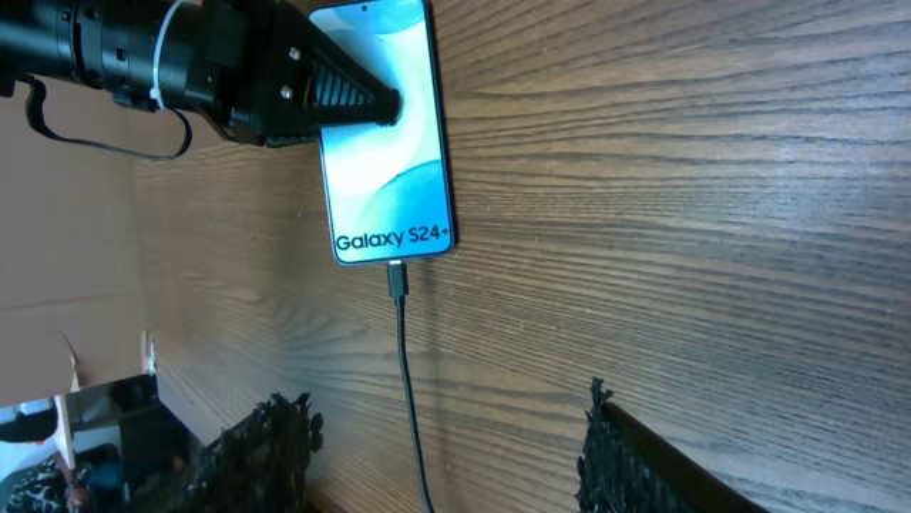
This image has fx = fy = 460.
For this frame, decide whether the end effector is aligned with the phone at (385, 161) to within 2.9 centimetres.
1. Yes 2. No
2.

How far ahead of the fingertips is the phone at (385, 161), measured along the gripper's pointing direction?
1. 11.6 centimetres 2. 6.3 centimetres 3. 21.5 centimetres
3.

